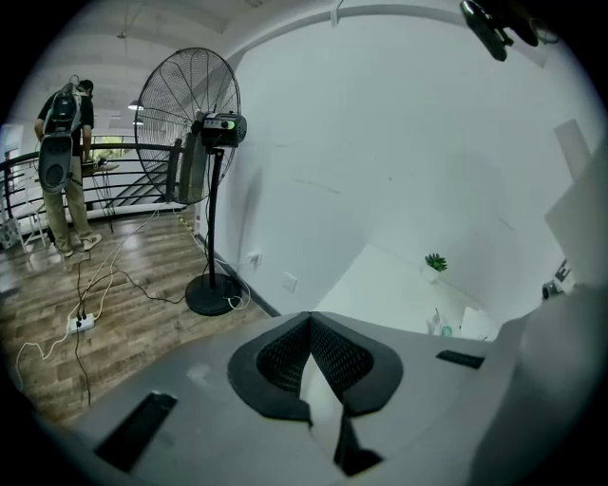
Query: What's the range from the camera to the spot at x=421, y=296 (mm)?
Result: It's about 266 millimeters away.
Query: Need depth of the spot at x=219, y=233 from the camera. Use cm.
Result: 109.5 centimeters from the camera.
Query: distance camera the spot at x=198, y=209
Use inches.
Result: Maybe 52.3 inches.
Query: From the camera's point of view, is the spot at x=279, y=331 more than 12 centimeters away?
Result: No
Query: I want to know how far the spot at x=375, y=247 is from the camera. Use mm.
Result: Somewhere near 497 millimeters.
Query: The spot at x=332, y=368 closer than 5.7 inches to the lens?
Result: Yes
